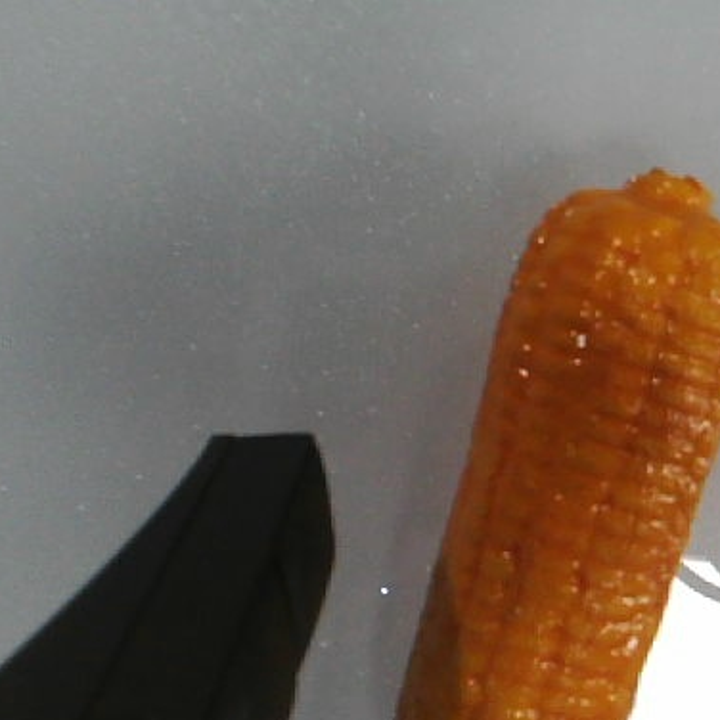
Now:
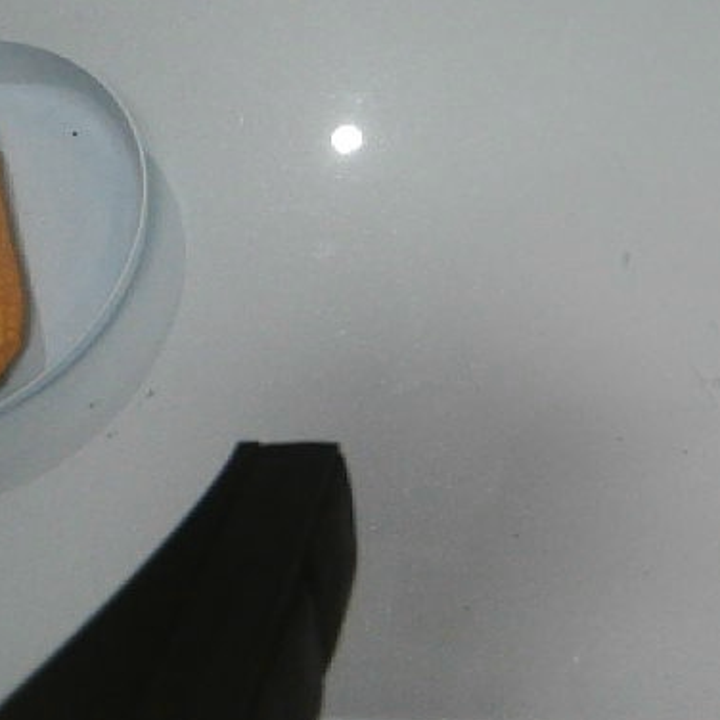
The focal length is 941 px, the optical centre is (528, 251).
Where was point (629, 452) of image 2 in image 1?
out of view
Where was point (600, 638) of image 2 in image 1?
out of view
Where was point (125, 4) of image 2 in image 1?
out of view
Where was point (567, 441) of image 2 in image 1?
out of view
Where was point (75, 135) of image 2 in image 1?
out of view
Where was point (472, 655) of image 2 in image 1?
out of view
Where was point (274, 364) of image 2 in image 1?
out of view
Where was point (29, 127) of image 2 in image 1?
out of view
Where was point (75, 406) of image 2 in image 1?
out of view
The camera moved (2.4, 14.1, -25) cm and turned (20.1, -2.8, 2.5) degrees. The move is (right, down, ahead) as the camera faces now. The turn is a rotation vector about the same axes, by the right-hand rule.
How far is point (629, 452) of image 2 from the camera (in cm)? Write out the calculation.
Same point in image 1: out of view, so can't triangulate
Estimated depth ~ 36.3 cm
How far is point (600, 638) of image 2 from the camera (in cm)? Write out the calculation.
Same point in image 1: out of view, so can't triangulate
Estimated depth ~ 33.8 cm
